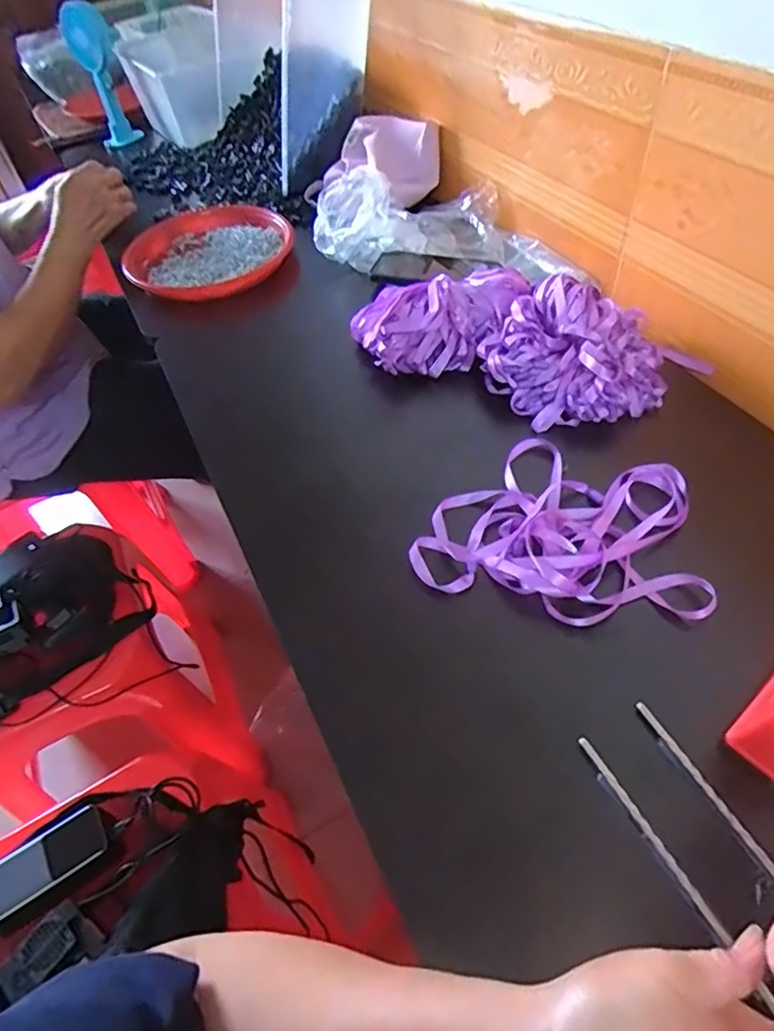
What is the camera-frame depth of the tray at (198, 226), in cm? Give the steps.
Opposite edges: (121, 269), (294, 241)
Physical size across the view ≈ 26.0 cm
Size in pixels = √((294 − 121)² + (269 − 241)²) = 175 px
Focal length ≈ 590 px
Distance = focal length × physical size ÷ size in pixels = 590 × 26.0 ÷ 175 = 87.7 cm
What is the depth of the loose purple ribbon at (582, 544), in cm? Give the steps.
Opposite edges: (413, 542), (717, 604)
Physical size across the view ≈ 26.9 cm
Size in pixels = √((717 − 413)² + (604 − 542)²) = 310 px
Distance = focal length × physical size ÷ size in pixels = 590 × 26.9 ÷ 310 = 51.2 cm
